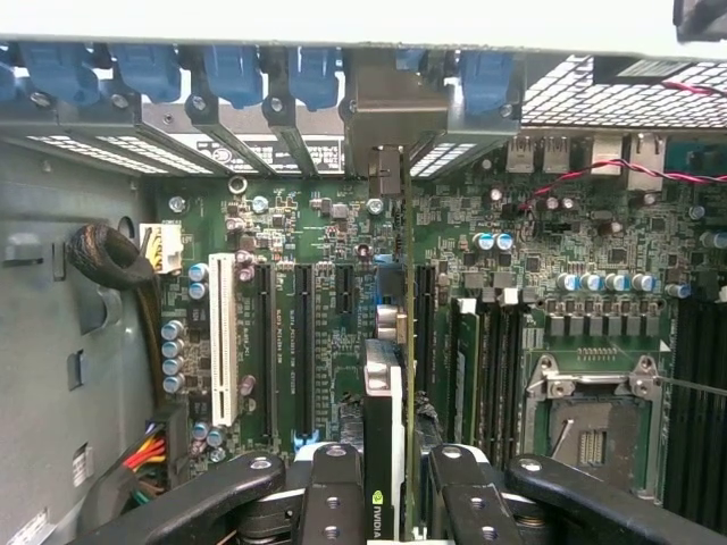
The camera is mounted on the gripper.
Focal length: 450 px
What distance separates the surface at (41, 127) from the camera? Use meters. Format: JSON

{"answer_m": 0.119}

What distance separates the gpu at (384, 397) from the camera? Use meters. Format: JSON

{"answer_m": 0.126}

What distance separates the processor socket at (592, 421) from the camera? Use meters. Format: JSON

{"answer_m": 0.242}

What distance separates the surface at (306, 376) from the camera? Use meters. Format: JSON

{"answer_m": 0.234}

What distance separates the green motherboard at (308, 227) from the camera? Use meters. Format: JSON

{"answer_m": 0.229}

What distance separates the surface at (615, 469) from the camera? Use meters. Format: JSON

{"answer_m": 0.245}

